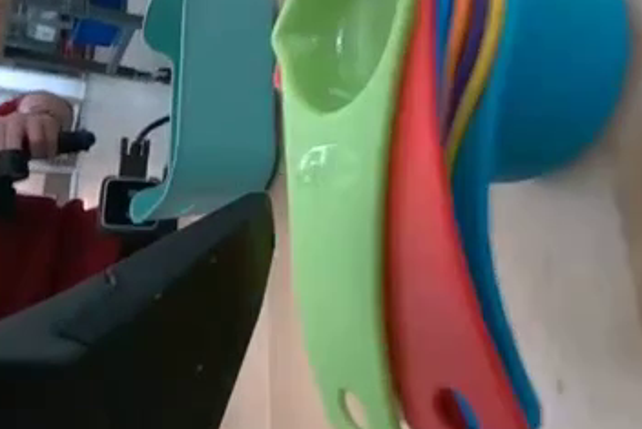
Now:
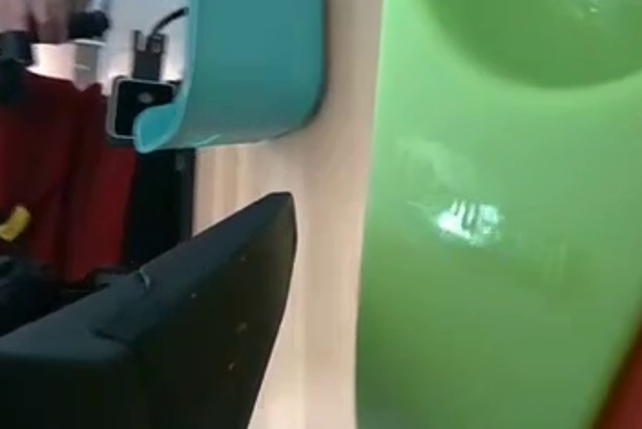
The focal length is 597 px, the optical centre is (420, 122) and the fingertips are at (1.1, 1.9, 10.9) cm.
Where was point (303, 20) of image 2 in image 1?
[261, 113]
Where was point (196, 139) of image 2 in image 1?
[178, 209]
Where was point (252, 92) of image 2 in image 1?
[223, 167]
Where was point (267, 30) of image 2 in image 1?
[233, 121]
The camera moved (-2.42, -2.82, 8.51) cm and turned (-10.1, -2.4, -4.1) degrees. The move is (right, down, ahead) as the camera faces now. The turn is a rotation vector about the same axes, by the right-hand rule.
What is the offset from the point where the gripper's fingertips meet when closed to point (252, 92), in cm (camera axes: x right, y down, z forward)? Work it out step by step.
Same point in image 1: (223, 167)
Lens distortion: small
Corrected for the turn = (223, 167) rotated by (10.1, 2.4, 4.1) degrees = (251, 48)
Parallax in y = 48 - 92 = -44 px
Pixels from centre = 48 - 122 = -74 px
Depth = (focal length × move down - pixels from centre × move ahead) / parallax = (597 × (-2.82) - (-74) × 8.51) / (-44) = (-1683.54 - (-629.74)) / (-44) = -1053.8 / (-44) = 23.9 cm
Right of the camera = (x - centre x) × depth / focal length = (252 - 420) × 23.9 / 597 = -6.7 cm
Down from the camera = (y - centre y) × depth / focal length = (92 - 122) × 23.9 / 597 = -1.2 cm
From the fingertips = (right, down, depth) - fingertips = (-6.7, -1.2, 23.9) - (1.1, 1.9, 10.9) = (-7.8, -3.1, 13.0) cm
Between the fingers? no
